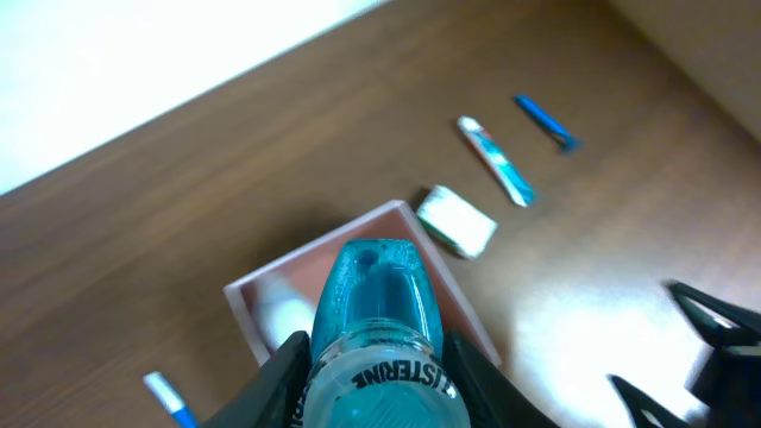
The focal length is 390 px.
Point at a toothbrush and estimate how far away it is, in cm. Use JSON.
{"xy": [514, 183], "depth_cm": 53.7}
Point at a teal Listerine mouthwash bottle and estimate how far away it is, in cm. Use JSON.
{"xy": [378, 386], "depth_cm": 6.7}
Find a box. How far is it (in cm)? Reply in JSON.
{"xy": [389, 221], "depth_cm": 43.4}
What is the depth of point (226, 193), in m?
0.48
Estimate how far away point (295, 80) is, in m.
0.55
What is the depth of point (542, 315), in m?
0.50
